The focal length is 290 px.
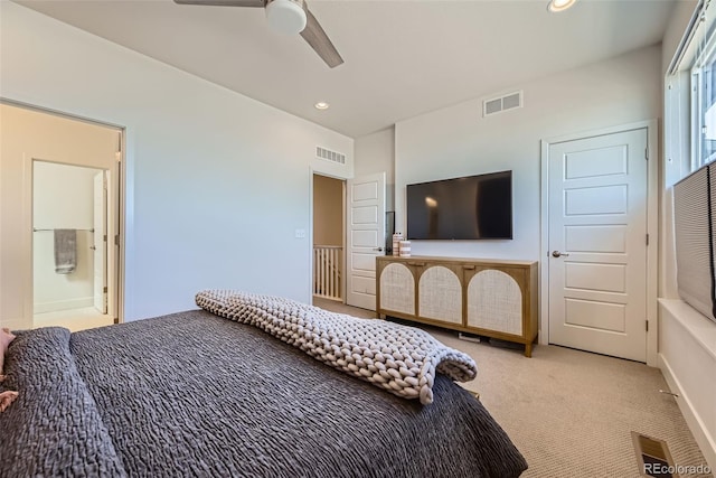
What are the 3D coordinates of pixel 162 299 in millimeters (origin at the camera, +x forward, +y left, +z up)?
(2650, 1767, -547)

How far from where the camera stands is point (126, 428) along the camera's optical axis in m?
0.60

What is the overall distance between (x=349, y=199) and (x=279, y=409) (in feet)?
12.9

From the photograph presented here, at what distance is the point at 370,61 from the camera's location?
259 centimetres

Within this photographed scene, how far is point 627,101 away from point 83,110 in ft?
14.6

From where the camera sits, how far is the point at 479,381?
2.16 m

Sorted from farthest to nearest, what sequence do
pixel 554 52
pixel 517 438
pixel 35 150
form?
1. pixel 35 150
2. pixel 554 52
3. pixel 517 438

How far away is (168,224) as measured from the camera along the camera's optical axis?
2.70 metres

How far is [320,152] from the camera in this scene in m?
4.12

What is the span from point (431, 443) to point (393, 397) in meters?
0.14

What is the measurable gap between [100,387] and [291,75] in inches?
113

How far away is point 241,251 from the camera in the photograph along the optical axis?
3.24 m

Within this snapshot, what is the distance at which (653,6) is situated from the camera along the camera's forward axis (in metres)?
1.99

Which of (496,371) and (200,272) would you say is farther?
(200,272)

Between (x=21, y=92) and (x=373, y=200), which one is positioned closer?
(x=21, y=92)

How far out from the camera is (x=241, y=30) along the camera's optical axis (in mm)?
2232

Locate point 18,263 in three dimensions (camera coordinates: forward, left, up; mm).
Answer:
(2943, 3412, -247)

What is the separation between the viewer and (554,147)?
2854 millimetres

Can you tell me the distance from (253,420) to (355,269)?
3.80 m

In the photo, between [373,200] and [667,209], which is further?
[373,200]

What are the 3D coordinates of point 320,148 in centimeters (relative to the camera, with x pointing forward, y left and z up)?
(412, 53, 127)

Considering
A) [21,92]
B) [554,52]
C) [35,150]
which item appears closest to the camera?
[21,92]

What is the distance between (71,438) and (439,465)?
2.47ft
